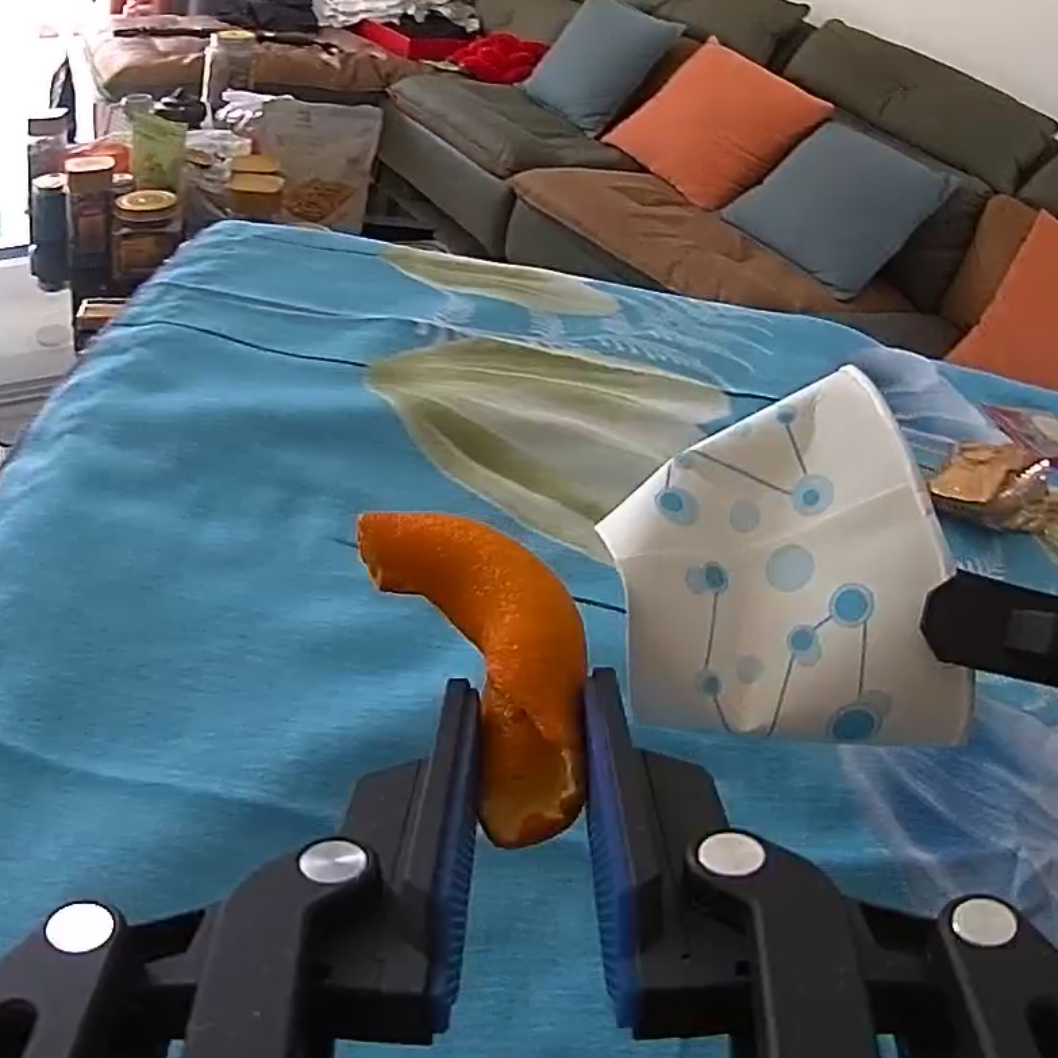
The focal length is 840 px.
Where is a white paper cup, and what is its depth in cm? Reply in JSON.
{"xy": [777, 554], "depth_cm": 17.5}
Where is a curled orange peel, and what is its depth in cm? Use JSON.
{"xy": [500, 596], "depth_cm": 12.8}
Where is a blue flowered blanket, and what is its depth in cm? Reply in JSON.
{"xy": [139, 683], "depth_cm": 19.0}
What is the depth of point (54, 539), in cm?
21.5
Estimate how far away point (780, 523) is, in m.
0.18
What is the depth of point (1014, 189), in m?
1.43
